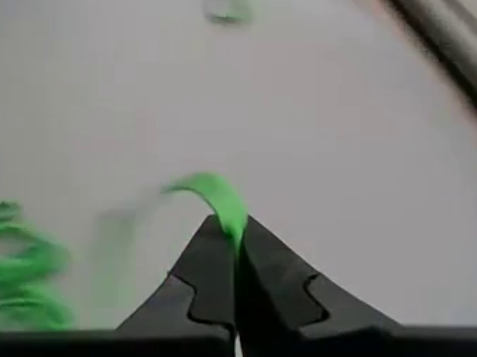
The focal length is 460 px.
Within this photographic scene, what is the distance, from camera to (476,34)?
0.461 m

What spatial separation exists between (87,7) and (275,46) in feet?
0.557

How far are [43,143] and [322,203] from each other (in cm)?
19.5

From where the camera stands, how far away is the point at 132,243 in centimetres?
27.9

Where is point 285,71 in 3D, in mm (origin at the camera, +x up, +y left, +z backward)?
(88, -38, -383)

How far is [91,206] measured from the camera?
0.286 m

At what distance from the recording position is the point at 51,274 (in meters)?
0.256

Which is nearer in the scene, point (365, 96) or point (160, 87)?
point (160, 87)

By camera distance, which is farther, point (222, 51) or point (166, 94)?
point (222, 51)

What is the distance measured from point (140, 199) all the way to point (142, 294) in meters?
0.063

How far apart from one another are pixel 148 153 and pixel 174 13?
0.157 meters

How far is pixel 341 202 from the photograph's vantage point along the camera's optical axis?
0.321 m

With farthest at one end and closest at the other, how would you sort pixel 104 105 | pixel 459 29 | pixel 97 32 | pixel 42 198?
pixel 459 29, pixel 97 32, pixel 104 105, pixel 42 198

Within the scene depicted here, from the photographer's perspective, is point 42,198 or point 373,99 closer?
point 42,198

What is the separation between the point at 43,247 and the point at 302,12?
1.028 feet

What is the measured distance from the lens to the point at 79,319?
0.813 feet

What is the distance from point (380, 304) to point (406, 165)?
11.1 centimetres

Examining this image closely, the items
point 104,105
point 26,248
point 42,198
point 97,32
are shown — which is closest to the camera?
point 26,248

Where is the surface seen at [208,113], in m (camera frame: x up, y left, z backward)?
(0.049, 0.024, -0.345)

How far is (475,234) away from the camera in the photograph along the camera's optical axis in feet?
1.069

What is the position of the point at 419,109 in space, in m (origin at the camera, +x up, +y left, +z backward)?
(0.055, -0.143, -0.382)

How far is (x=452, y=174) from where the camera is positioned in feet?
1.155

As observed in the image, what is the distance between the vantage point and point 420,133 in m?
0.369
